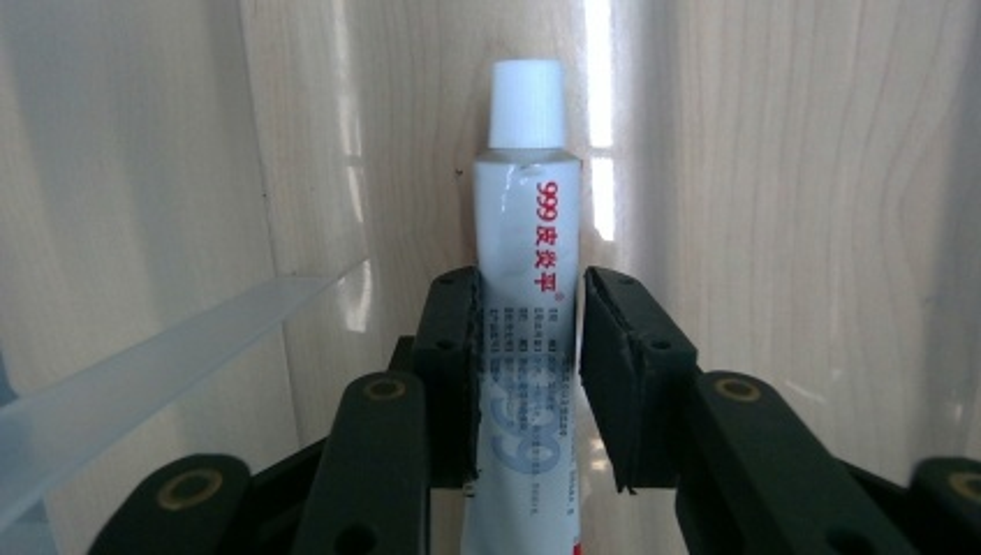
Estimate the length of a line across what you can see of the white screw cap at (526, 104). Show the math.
True size ~ 1.4 cm
Edge pixels: (526, 61), (526, 146)
Size in pixels = 146 - 61 = 85 px
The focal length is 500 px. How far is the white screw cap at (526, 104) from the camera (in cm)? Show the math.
Distance from the camera = focal length * true size / size in pixels = 500 * 1.4 / 85 = 8.2 cm
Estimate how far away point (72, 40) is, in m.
0.108
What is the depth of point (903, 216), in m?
0.119
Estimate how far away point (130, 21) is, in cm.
10.8
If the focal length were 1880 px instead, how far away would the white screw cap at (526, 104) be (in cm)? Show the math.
Distance from the camera = focal length * true size / size in pixels = 1880 * 1.4 / 85 = 31.0 cm
